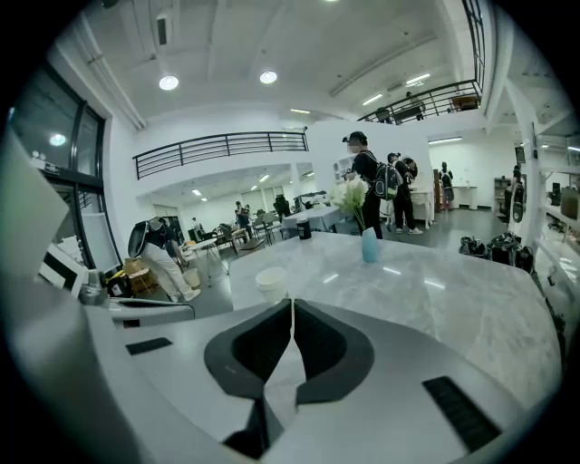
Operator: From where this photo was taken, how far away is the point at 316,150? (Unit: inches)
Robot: 175.6
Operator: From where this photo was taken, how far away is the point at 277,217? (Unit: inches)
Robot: 146.9
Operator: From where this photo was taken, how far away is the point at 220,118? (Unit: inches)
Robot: 138.2
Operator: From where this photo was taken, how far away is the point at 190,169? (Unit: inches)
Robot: 129.9
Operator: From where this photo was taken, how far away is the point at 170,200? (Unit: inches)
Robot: 164.8
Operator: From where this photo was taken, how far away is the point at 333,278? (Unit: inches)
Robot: 16.6
